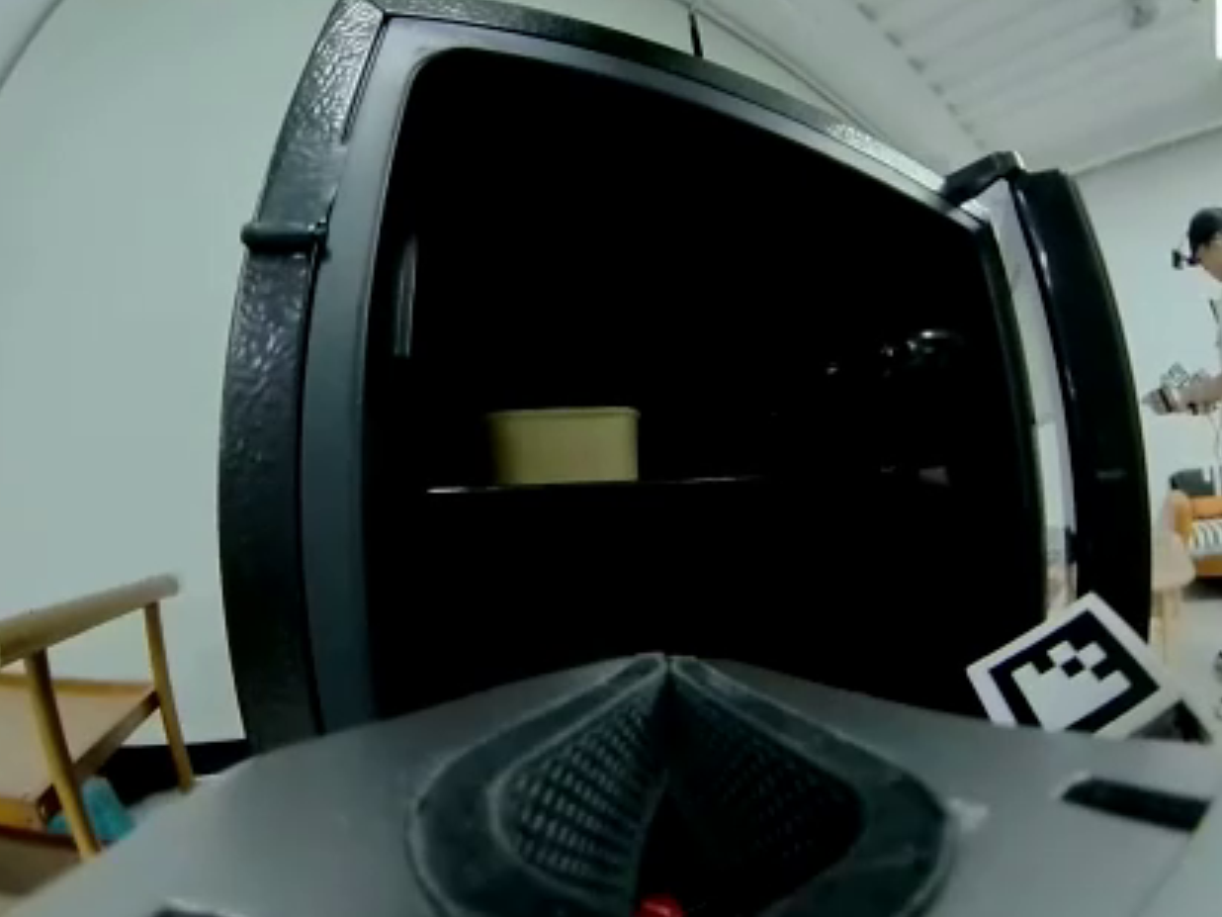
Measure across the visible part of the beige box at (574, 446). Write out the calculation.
Physical size ≈ 8.7 cm
Opposite edges: (493, 446), (636, 446)
Apparent size = 636 − 493 = 143 px
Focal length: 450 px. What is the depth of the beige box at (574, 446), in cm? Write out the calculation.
Depth = focal length × physical size ÷ apparent size = 450 × 8.7 ÷ 143 = 27.4 cm
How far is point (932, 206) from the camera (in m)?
0.223
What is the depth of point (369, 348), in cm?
10.0
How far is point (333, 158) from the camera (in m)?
0.094
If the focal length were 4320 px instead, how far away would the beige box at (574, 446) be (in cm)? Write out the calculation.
Depth = focal length × physical size ÷ apparent size = 4320 × 8.7 ÷ 143 = 262.8 cm
